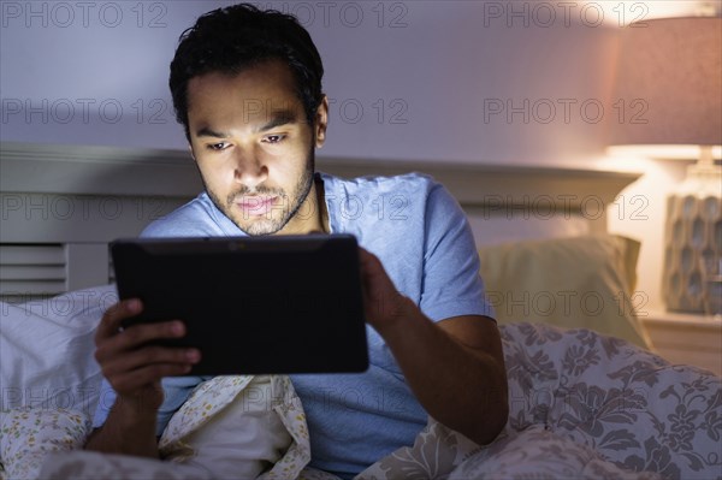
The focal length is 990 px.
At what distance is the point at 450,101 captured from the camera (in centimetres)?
217

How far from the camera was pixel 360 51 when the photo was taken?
6.71ft

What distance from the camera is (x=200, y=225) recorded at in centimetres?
140

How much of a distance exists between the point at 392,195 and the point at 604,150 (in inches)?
47.3

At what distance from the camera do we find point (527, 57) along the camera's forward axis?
230 centimetres

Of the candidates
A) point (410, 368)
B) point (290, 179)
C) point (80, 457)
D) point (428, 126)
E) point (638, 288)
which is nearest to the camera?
point (80, 457)

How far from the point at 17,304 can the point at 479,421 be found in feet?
2.43

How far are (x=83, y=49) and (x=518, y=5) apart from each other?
1.02 meters

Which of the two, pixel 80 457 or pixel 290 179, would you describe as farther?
pixel 290 179

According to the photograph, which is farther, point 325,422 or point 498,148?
point 498,148

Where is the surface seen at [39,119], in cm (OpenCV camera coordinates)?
(-56, -21, 172)

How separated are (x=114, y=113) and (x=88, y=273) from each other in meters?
0.29

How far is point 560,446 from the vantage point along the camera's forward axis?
1.08 meters

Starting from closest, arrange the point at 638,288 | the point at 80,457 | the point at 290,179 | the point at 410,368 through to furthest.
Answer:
the point at 80,457 < the point at 410,368 < the point at 290,179 < the point at 638,288

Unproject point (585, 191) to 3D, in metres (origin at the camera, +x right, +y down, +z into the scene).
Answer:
(0.52, -0.11, 2.28)

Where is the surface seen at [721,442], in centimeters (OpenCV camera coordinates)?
(46, 26, 125)

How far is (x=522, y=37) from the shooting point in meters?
2.29

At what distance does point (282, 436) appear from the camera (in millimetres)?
1202

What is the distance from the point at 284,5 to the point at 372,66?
23cm

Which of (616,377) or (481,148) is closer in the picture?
(616,377)

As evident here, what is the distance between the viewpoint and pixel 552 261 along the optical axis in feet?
6.33

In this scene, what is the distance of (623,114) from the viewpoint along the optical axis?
7.82 ft

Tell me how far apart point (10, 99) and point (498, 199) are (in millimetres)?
1013
